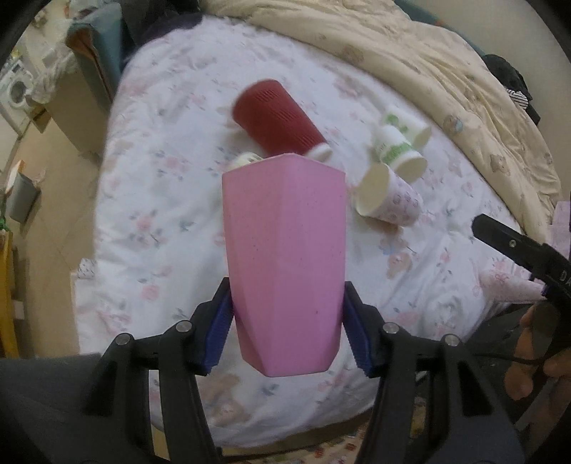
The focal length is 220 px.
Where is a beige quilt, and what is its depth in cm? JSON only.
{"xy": [419, 68], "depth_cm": 37.3}
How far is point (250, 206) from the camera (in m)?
0.092
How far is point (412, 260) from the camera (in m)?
0.255
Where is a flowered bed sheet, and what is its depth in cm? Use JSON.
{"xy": [173, 139], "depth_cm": 26.9}
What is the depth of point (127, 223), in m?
0.212
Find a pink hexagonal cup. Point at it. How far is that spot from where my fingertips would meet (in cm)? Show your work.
Where the fingertips would meet: at (286, 286), depth ~ 13.1 cm
Pink hexagonal cup: at (284, 203), depth ~ 8.6 cm
Forward = object depth - fingertip depth = 8.6 - 13.1 = -4.5 cm
Right of the fingertips ~ -0.1 cm
Down from the fingertips ~ -4.5 cm
Distance = sqrt(forward**2 + right**2 + down**2) = sqrt((-4.5)**2 + (-0.1)**2 + (-4.5)**2) = 6.4 cm
